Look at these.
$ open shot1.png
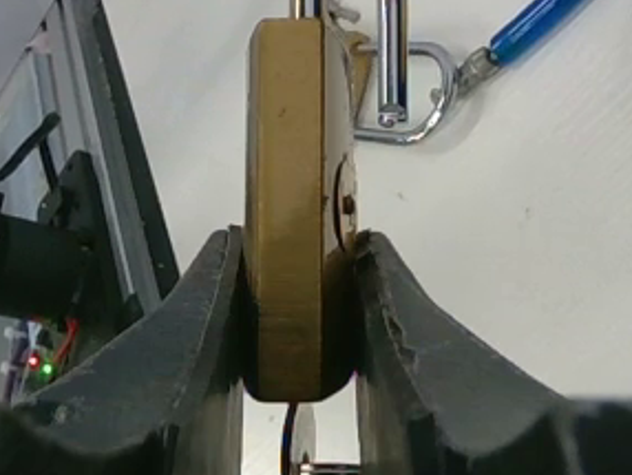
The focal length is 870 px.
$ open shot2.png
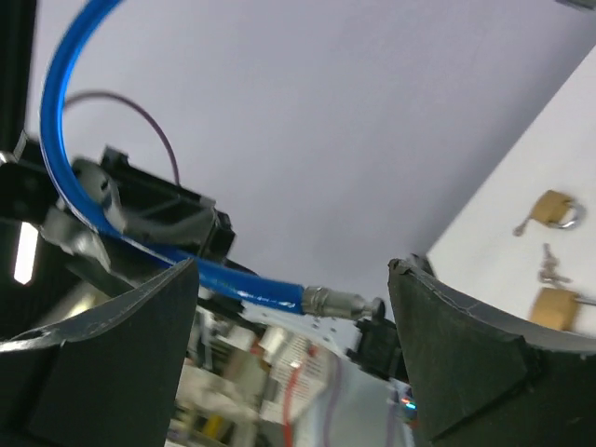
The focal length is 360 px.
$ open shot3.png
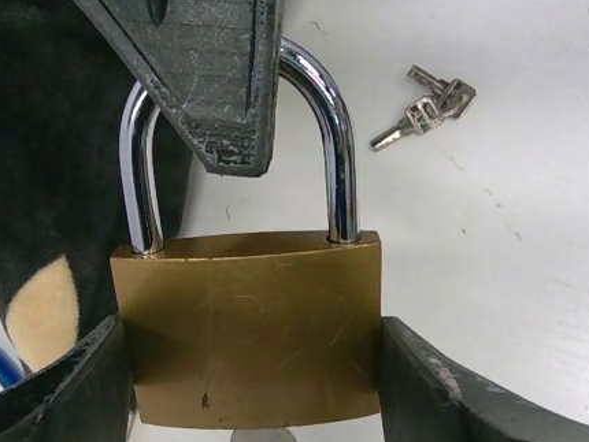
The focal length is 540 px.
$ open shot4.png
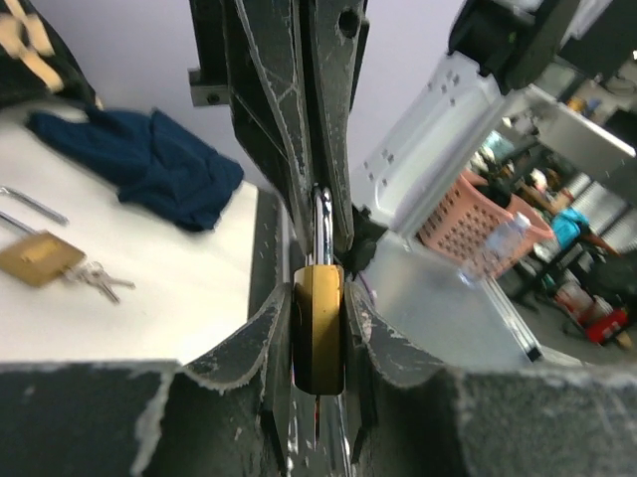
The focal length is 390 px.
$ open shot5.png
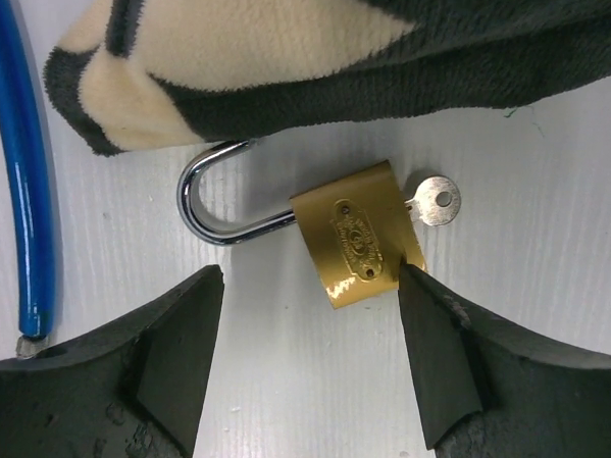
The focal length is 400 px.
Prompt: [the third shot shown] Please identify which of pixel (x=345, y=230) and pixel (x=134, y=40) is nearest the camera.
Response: Pixel (x=134, y=40).

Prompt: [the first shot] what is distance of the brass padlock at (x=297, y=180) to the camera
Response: 4.5 in.

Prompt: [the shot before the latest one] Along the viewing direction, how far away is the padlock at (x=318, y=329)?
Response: 4.7 in.

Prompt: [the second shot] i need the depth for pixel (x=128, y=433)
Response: 3.4 in.

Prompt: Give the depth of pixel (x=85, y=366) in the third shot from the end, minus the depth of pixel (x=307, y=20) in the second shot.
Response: -22.0 in.

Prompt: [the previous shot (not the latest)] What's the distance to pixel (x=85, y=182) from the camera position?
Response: 19.0 in.

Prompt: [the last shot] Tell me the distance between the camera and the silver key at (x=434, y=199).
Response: 6.0 in.

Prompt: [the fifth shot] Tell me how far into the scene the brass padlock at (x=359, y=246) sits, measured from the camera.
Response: 5.7 in.

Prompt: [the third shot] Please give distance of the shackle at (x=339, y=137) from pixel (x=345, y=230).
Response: 0.9 in.

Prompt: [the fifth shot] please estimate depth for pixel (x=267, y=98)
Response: 4.4 in.

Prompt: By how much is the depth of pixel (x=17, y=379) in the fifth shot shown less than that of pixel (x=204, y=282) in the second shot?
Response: 4.5 in.

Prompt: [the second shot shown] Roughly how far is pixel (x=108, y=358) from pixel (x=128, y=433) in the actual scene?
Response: 0.9 in.

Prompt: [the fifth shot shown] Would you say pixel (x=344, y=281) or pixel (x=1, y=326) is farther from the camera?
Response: Pixel (x=1, y=326).

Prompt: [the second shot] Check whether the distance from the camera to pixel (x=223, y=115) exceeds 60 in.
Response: No.

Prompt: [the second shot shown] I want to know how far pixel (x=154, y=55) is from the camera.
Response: 28.0 in.

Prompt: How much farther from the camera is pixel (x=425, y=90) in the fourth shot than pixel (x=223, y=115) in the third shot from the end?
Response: 13.1 in.

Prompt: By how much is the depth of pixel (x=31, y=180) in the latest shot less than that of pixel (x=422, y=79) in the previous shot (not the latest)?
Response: 21.7 in.

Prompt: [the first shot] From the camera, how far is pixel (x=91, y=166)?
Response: 23.6 in.

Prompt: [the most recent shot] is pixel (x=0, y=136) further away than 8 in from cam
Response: No.

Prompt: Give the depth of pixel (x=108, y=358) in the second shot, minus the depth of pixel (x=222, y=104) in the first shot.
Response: -16.7 in.

